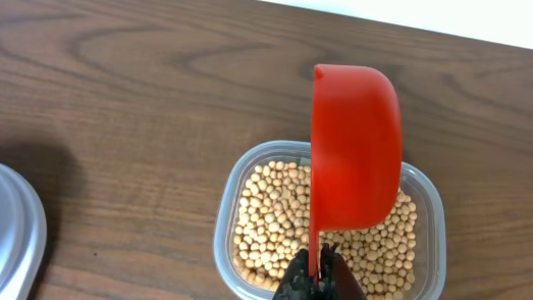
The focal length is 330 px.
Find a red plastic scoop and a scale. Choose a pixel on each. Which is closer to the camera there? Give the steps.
Red plastic scoop: at (356, 158), depth ≈ 9.7 cm
Scale: at (16, 223), depth ≈ 23.3 cm
Comparison: 9.7 < 23.3
Closer: red plastic scoop
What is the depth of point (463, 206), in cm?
32.9
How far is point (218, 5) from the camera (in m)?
0.382
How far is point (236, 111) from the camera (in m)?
0.333
